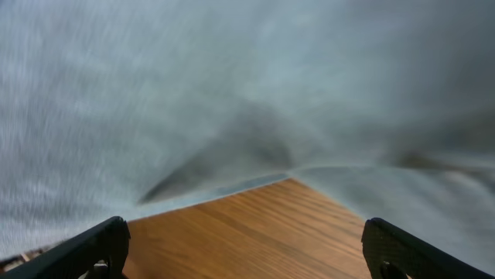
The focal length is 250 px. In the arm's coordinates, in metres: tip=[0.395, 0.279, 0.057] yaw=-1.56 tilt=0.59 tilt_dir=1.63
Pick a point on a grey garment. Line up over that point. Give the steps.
Grey garment: at (217, 124)
Where the gripper would land: (306, 161)
Offset right in the image ~ -0.064 m
Offset up in the image ~ 0.007 m
Image right, in the arm's axes = (cos(yaw), sin(yaw)) = (cos(-1.56), sin(-1.56)) = (0.011, -1.000)
Image up, in the arm's axes = (-sin(yaw), cos(yaw)) = (1.000, 0.011)
Move = offset right * image right + offset up * image up = -0.064 * (0.011, -1.000) + 0.007 * (1.000, 0.011) = (0.006, 0.064) m
Target = tip + move = (0.395, 0.279) + (0.006, 0.064) = (0.401, 0.343) m
Distance to move = sqrt(0.006**2 + 0.064**2) = 0.064 m
Lined up to begin with (within 0.02 m)? 0.064 >= 0.02, so no
